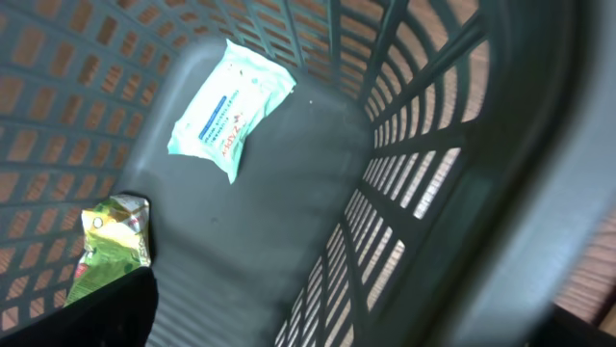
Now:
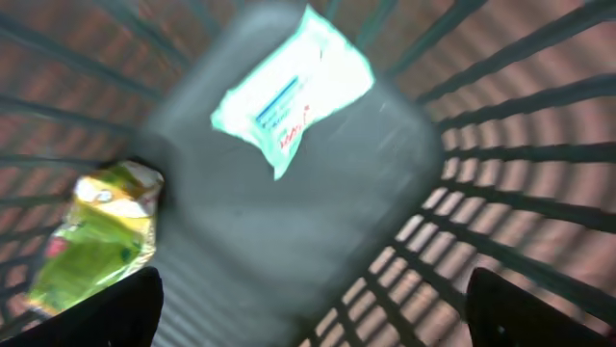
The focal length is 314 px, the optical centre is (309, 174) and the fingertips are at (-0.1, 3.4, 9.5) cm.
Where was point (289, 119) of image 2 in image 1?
[225, 131]
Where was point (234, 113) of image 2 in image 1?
[185, 138]
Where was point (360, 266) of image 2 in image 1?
[321, 246]
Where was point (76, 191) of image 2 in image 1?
[82, 224]
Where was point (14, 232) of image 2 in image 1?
[46, 263]
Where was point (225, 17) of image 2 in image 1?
[163, 66]
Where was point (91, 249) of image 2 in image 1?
[105, 268]
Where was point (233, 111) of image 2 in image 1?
[184, 136]
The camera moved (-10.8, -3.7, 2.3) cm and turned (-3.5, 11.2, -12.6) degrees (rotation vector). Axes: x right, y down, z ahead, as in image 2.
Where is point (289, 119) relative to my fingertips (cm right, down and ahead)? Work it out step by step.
Match in image 1: (225, 131)
Lens distortion: small
With the camera's turn undone = (225, 131) rotated by (3.5, -11.2, 12.6) degrees = (169, 81)
Disparity in x = 169 - 289 = -120 px
Pixels from centre = 169 - 309 = -140 px
Depth = (focal length · move right - pixels from centre · move ahead) / disparity = (314 · (-10.8) - (-140) · 2.3) / (-120) = (-3391.2 - (-322)) / (-120) = -3069.2 / (-120) = 25.6 cm
Right of the camera = (x - centre x) · depth / focal length = (289 - 309) · 25.6 / 314 = -1.6 cm
Down from the camera = (y - centre y) · depth / focal length = (119 - 174) · 25.6 / 314 = -4.5 cm
Offset = (right, down, depth) - fingertips = (-1.6, -4.5, 25.6) - (-0.1, 3.4, 9.5) = (-1.5, -7.9, 16.1) cm
If I closed now, would that point be between the fingertips? no
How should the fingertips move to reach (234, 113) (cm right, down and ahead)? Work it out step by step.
Match in image 1: (185, 138)
Lens distortion: small
With the camera's turn undone = (185, 138) rotated by (3.5, -11.2, 12.6) degrees = (120, 77)
Disparity in x = 120 - 234 = -114 px
Pixels from centre = 120 - 309 = -189 px
Depth = (focal length · move right - pixels from centre · move ahead) / disparity = (314 · (-10.8) - (-189) · 2.3) / (-114) = (-3391.2 - (-434.7)) / (-114) = -2956.5 / (-114) = 25.9 cm
Right of the camera = (x - centre x) · depth / focal length = (234 - 309) · 25.9 / 314 = -6.2 cm
Down from the camera = (y - centre y) · depth / focal length = (113 - 174) · 25.9 / 314 = -5.0 cm
Offset = (right, down, depth) - fingertips = (-6.2, -5.0, 25.9) - (-0.1, 3.4, 9.5) = (-6.1, -8.4, 16.4) cm
If I closed now, would that point be between the fingertips? no
